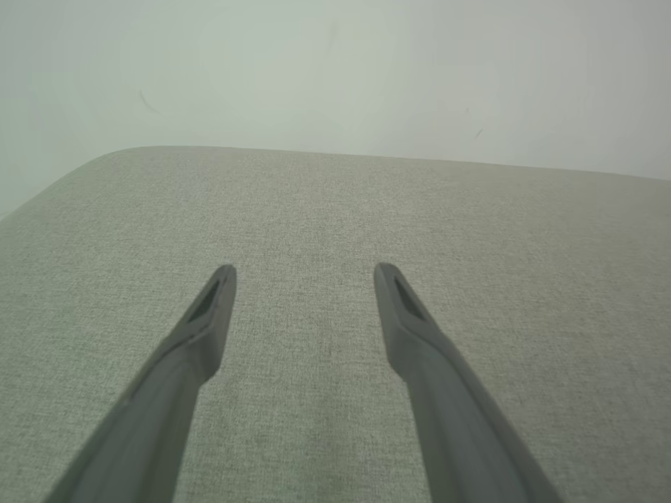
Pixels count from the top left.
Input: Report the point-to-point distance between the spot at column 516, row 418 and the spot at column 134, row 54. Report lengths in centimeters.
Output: Approximately 68.7 centimeters.
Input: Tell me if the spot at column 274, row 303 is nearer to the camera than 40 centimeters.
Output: Yes.
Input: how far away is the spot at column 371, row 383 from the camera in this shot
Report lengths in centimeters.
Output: Approximately 18.7 centimeters.
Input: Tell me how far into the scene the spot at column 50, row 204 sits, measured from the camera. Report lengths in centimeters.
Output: Approximately 31.8 centimeters.
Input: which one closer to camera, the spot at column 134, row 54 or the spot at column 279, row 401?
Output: The spot at column 279, row 401.
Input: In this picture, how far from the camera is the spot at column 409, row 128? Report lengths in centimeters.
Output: Approximately 62.6 centimeters.
